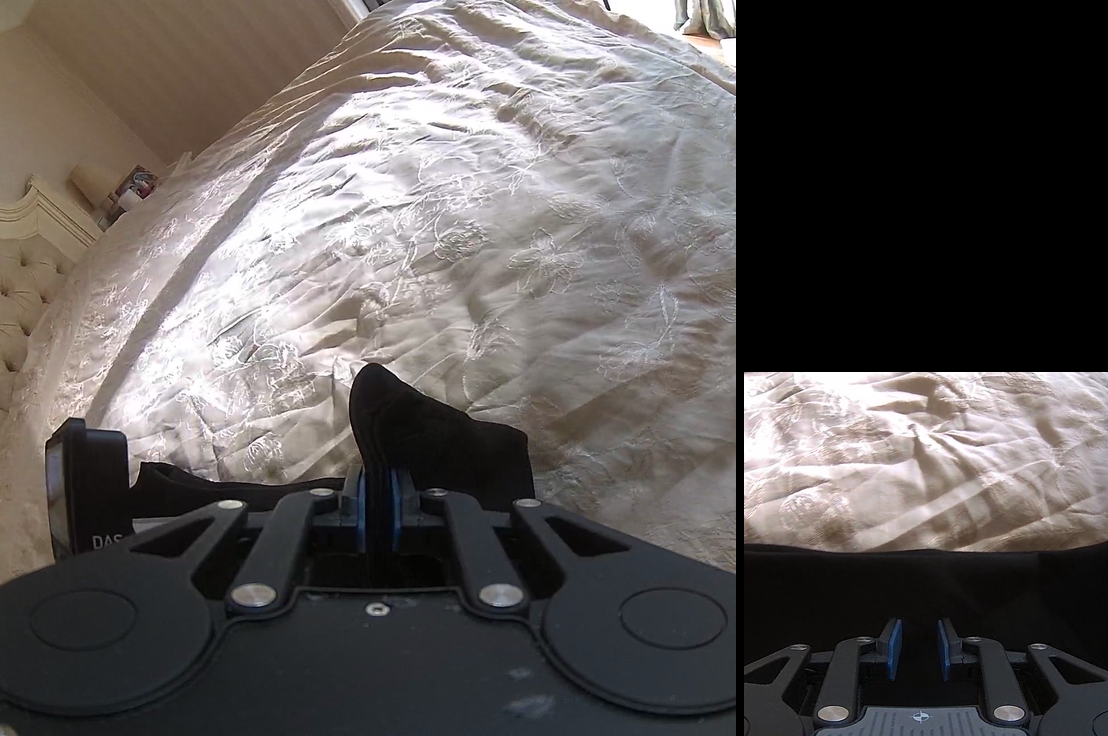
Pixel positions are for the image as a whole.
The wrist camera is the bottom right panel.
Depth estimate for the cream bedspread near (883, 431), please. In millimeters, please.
249 mm

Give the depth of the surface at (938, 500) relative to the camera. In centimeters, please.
23.3 cm

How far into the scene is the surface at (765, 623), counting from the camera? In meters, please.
0.170 m

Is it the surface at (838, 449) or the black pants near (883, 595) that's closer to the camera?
the black pants near (883, 595)

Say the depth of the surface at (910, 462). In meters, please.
0.241 m

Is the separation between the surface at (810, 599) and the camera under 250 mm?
yes

